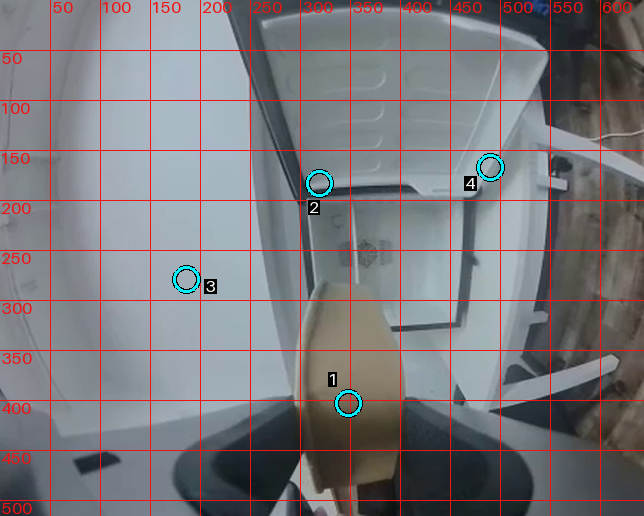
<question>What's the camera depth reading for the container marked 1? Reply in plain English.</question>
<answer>Estimated at 3.1in.</answer>
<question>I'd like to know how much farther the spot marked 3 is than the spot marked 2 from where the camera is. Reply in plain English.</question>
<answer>About 19.9in further away.</answer>
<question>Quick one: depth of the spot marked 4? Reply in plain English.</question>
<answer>Looks like 14.9in.</answer>
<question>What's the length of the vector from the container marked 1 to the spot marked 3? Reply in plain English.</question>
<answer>The distance is about 45.5in.</answer>
